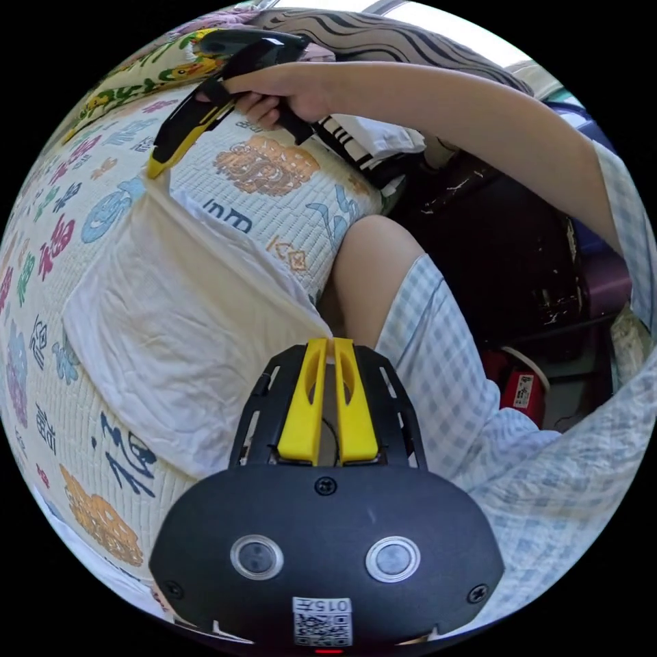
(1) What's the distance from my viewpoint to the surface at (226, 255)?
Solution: roughly 0.189 m
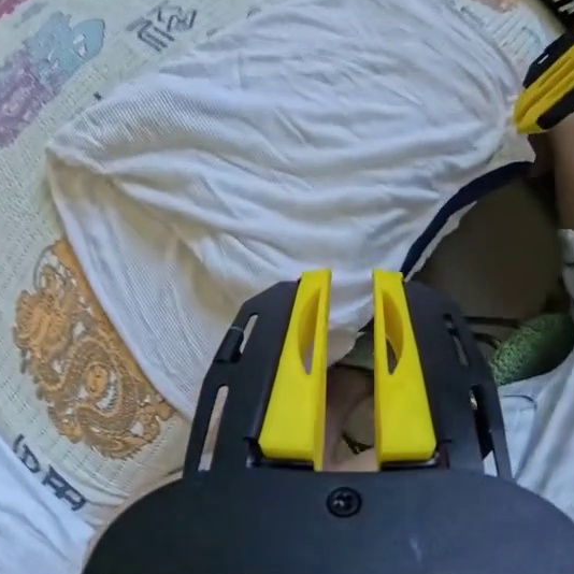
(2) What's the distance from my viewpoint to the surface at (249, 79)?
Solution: roughly 0.223 m
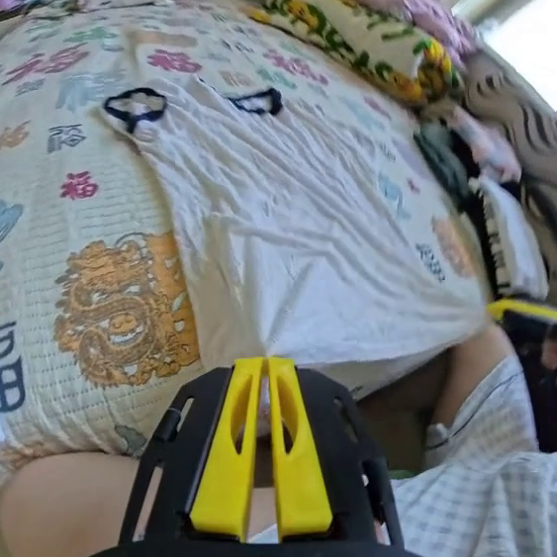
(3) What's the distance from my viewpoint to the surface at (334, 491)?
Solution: roughly 0.055 m
